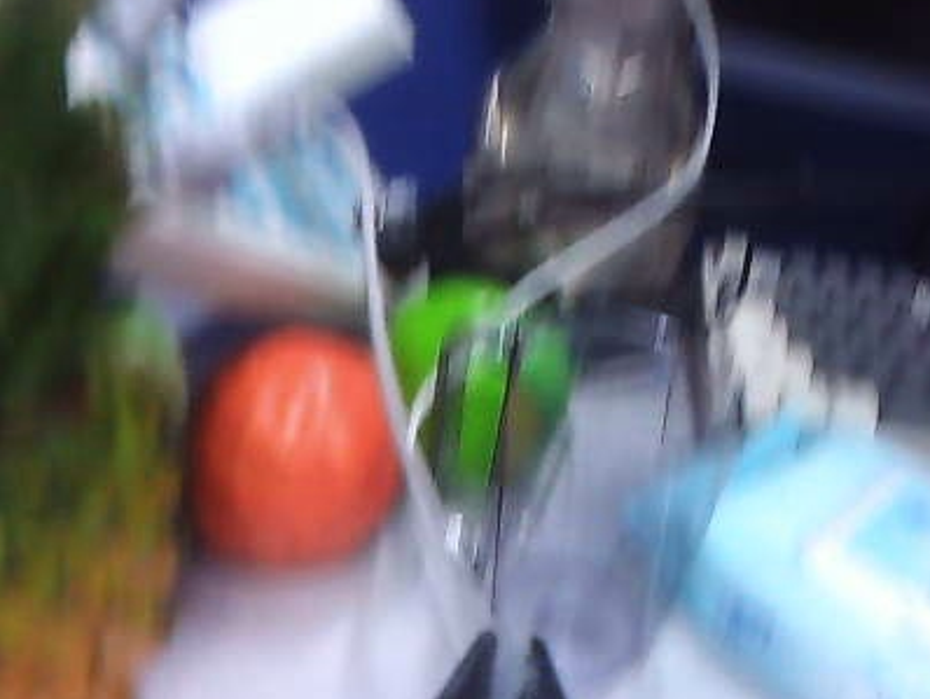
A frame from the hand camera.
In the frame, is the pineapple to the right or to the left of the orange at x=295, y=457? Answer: Left
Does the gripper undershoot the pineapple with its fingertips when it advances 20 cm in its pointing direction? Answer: No
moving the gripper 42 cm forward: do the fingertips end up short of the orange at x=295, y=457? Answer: No
